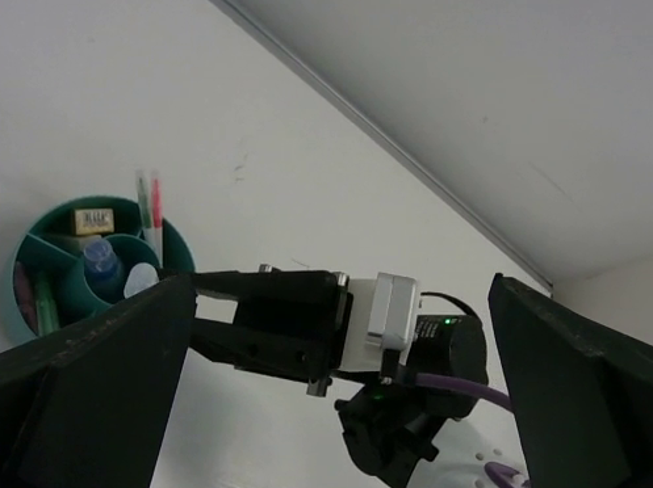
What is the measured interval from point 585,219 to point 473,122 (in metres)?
0.338

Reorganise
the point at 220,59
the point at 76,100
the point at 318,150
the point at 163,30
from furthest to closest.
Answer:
the point at 318,150, the point at 220,59, the point at 163,30, the point at 76,100

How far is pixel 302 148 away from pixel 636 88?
523 millimetres

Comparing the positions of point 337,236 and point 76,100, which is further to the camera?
point 337,236

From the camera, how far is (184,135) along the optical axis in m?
0.644

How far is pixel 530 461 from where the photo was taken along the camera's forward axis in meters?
0.116

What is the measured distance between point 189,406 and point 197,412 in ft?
0.037

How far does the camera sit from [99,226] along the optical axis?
0.469 meters

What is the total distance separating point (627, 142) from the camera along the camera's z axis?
2.730ft

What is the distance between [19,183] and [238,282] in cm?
30.5

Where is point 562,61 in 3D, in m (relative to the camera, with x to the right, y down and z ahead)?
(0.360, -0.279, 0.747)

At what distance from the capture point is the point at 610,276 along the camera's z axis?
1.108 metres

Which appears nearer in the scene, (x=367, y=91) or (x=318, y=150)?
(x=318, y=150)

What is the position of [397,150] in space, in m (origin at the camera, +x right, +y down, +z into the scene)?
(0.130, -0.172, 0.931)

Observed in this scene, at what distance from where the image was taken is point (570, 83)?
0.772 meters

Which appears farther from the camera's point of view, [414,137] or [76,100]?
[414,137]

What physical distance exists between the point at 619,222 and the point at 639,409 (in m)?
1.076

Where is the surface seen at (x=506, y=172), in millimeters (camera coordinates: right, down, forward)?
(345, -137, 960)

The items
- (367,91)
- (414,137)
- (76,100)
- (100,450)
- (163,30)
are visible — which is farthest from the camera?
(414,137)

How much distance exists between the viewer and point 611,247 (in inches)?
41.59

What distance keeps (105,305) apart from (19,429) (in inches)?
14.43

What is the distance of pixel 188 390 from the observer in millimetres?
550

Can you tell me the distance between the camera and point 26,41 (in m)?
0.557
